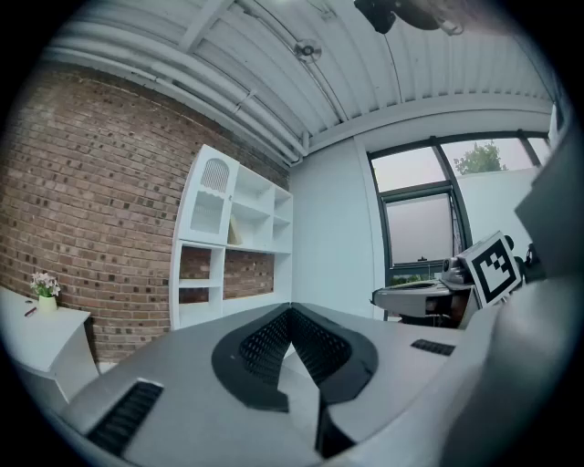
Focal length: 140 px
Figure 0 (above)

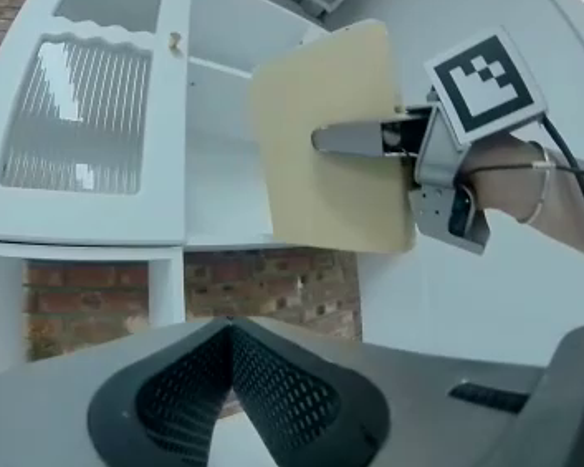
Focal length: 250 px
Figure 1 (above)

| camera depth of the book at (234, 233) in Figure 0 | 928 millimetres. |
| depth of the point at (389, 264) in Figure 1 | 835 millimetres. |
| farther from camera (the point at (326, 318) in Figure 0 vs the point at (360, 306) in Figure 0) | The point at (360, 306) in Figure 0. |
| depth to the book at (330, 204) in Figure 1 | 268 millimetres. |
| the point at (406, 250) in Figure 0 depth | 1242 millimetres. |
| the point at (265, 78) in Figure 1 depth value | 255 millimetres. |
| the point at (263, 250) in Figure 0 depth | 1130 millimetres. |
